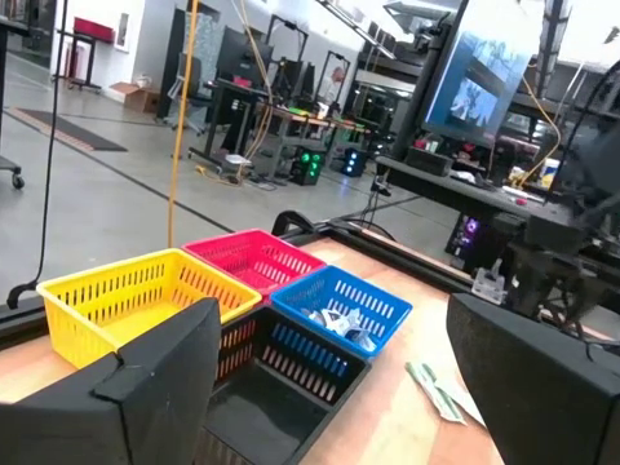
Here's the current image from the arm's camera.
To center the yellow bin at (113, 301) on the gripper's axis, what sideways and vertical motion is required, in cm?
Left: 16.7 centimetres; down: 12.1 centimetres.

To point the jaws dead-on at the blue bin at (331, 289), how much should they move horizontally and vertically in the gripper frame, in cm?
Right: 3.6 centimetres; down: 18.1 centimetres.

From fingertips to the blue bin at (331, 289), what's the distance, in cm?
40.9 centimetres.

